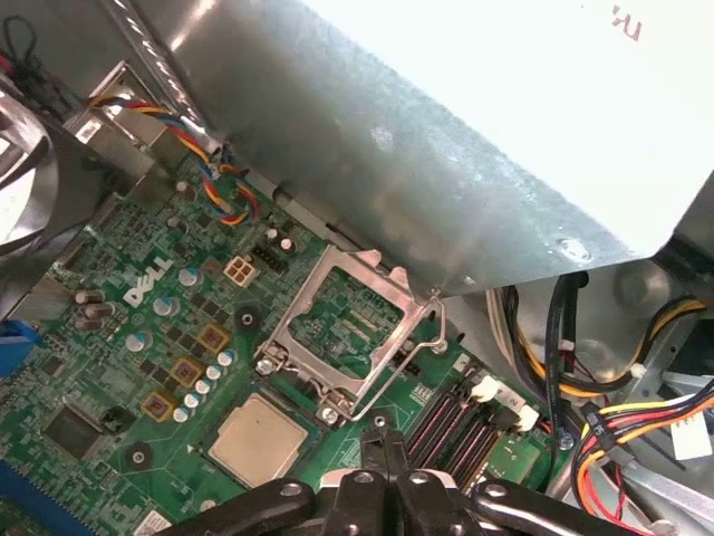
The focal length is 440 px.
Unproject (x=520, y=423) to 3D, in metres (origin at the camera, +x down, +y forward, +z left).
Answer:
(0.064, 0.186, -0.069)

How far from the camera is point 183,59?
139 millimetres

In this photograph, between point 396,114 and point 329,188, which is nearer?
point 396,114

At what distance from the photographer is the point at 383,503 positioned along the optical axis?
0.313ft

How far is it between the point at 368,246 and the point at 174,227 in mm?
87

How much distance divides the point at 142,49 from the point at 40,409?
157 mm

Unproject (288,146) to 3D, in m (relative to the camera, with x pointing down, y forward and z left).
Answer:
(-0.042, 0.146, 0.023)

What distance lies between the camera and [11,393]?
0.191 meters

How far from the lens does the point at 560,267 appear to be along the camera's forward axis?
0.089 m

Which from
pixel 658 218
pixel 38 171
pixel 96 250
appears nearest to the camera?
pixel 658 218

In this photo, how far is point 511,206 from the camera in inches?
3.17

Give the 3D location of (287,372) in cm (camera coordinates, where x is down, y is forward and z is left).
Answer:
(4.4, 19.7, 3.1)

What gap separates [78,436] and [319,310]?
118 mm

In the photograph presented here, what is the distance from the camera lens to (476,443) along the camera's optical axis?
0.639ft

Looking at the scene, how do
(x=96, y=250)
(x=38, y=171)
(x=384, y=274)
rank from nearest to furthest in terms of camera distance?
(x=38, y=171) < (x=384, y=274) < (x=96, y=250)

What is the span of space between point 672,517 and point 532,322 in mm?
95

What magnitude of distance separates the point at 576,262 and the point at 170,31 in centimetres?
12.2

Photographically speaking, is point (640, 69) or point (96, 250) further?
point (96, 250)

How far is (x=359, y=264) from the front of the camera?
0.180 meters

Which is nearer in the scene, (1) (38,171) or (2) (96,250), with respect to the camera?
(1) (38,171)

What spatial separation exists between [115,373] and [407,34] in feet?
0.626

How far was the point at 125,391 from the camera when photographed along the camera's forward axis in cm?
19.5

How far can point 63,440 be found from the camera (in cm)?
18.9
